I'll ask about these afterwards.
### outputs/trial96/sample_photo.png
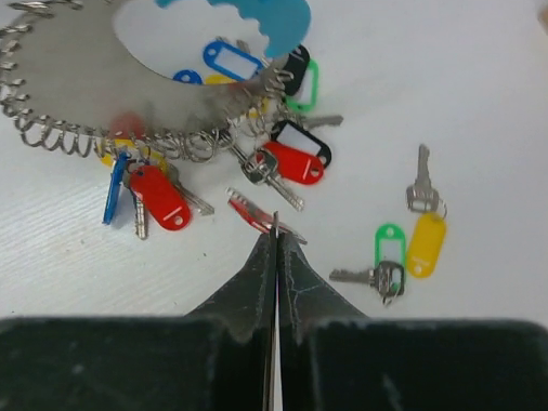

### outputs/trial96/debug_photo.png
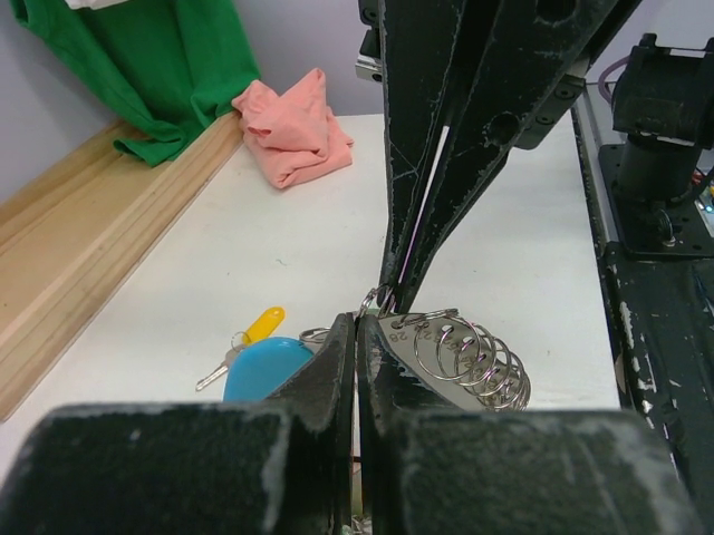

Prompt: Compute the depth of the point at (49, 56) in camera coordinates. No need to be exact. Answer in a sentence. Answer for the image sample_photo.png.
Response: Seen from the camera, the point at (49, 56) lies at a depth of 15 cm.

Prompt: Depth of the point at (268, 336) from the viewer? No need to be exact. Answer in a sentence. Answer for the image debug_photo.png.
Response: Seen from the camera, the point at (268, 336) lies at a depth of 39 cm.

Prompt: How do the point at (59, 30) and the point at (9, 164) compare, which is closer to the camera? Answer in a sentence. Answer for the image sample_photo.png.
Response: For the point at (59, 30) versus the point at (9, 164), closer to the camera is the point at (59, 30).

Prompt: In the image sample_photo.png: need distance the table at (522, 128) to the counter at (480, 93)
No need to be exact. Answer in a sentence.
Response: The real-world distance between the table at (522, 128) and the counter at (480, 93) is approximately 4 cm.

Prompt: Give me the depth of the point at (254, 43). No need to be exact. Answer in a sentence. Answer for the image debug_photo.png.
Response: Measured from the camera, the point at (254, 43) is 72 cm away.

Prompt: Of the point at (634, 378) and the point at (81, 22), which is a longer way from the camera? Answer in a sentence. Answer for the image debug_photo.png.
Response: Seen from the camera, of the point at (634, 378) and the point at (81, 22) the further one is the point at (81, 22).

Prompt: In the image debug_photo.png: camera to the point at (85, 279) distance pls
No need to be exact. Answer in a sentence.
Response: The point at (85, 279) lies at roughly 43 cm from the camera.

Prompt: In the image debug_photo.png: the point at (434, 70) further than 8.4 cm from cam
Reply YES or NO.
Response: YES.

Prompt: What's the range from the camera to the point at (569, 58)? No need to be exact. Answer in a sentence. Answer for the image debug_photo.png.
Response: The distance from the camera to the point at (569, 58) comes out to 9 cm.

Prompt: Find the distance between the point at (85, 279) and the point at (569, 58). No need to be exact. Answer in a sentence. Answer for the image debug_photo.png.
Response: The point at (85, 279) and the point at (569, 58) sit about 47 cm from each other.

